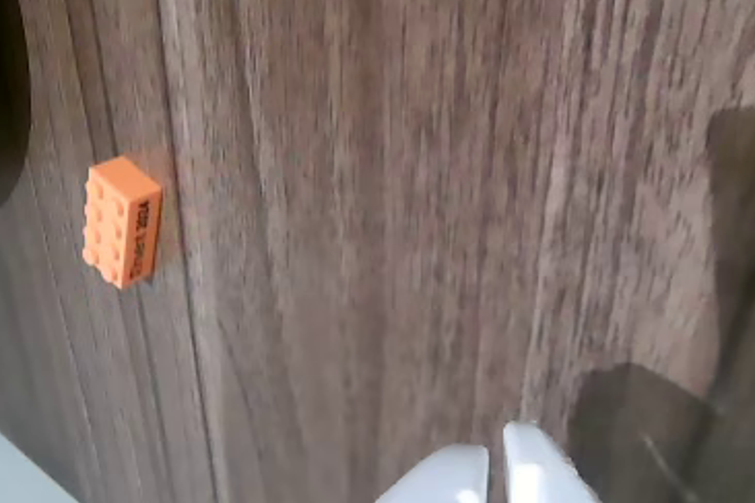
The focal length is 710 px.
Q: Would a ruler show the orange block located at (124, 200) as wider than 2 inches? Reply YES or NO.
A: NO
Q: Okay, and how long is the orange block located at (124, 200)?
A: The span of the orange block located at (124, 200) along its longest direction is 1.5 inches.
